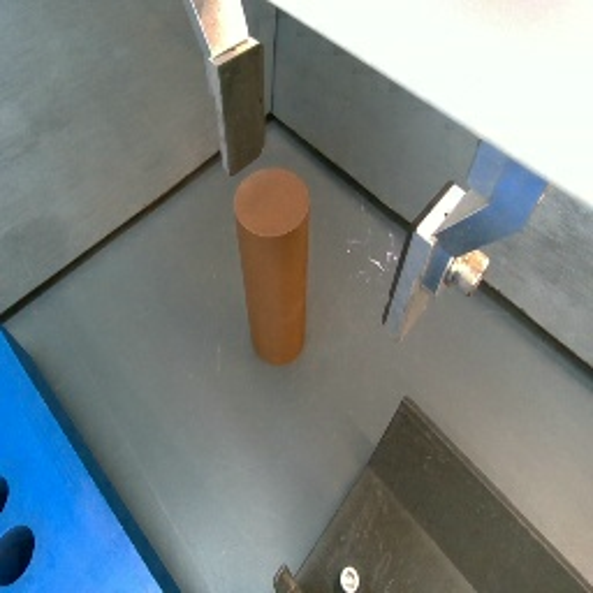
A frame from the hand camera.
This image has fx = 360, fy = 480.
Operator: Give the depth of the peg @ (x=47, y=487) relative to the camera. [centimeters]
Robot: about 17.5 centimeters
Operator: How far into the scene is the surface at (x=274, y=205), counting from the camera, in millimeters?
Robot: about 190 millimeters
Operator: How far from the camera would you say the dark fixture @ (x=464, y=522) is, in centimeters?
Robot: about 19.3 centimeters
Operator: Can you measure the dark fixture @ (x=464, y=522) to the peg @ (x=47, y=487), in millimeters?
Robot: about 213 millimeters
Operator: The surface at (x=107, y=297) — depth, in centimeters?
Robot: about 28.8 centimeters
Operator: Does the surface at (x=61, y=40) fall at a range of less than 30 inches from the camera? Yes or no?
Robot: yes
